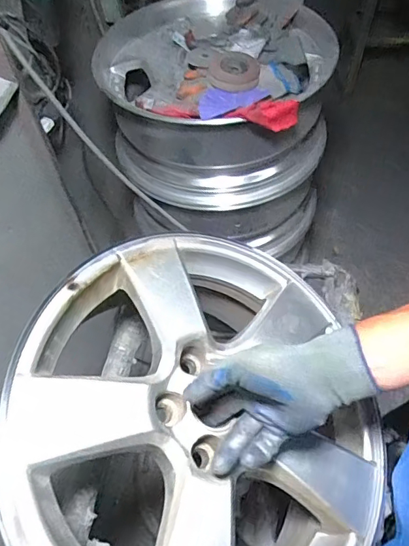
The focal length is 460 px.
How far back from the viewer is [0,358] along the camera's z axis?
807 mm

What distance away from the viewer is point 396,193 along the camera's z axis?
65.78 inches

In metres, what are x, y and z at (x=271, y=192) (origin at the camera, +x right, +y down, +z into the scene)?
(0.142, -0.171, 0.957)

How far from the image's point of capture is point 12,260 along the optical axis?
827 millimetres

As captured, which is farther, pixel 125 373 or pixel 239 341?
pixel 125 373

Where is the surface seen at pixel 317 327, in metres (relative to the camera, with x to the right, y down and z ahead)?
(0.152, 0.071, 0.625)

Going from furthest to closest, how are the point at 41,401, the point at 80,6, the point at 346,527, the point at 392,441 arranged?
the point at 80,6 > the point at 392,441 > the point at 346,527 > the point at 41,401

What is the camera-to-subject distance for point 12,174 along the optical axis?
0.80 metres

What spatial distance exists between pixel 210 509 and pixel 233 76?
682 mm

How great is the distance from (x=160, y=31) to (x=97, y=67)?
0.21 metres

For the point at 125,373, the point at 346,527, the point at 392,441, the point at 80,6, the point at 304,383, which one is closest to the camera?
the point at 304,383

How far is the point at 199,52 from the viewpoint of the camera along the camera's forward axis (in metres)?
0.87

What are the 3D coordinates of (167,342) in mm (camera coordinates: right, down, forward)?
(-41, 77, 537)

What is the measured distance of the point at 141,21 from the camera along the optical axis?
38.53 inches

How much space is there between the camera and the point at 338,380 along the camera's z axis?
16.42 inches

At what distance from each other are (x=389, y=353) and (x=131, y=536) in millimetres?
813

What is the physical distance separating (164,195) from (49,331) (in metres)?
0.52

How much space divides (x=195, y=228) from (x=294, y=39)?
0.45m

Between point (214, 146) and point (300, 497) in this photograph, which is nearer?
point (300, 497)

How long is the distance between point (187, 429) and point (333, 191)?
1.26 metres

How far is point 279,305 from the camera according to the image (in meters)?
0.62

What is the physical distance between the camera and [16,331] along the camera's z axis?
84.6cm

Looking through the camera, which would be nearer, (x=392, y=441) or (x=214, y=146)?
(x=392, y=441)
